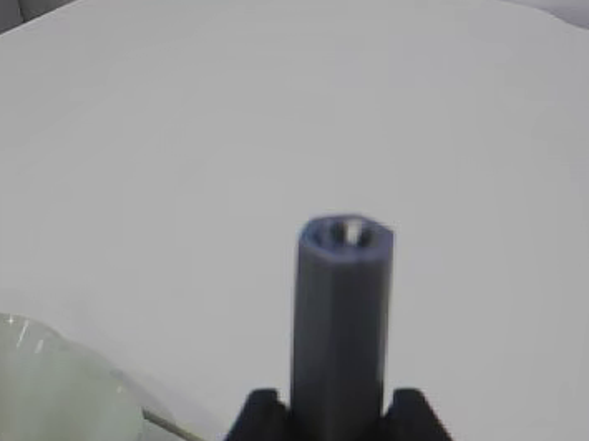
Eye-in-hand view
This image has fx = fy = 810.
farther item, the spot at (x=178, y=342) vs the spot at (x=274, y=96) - the spot at (x=274, y=96)
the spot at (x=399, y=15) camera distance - 784 millimetres
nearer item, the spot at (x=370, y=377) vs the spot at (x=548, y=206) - the spot at (x=370, y=377)
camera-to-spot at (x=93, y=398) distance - 357 millimetres
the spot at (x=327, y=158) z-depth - 587 millimetres
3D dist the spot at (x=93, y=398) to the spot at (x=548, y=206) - 323 millimetres
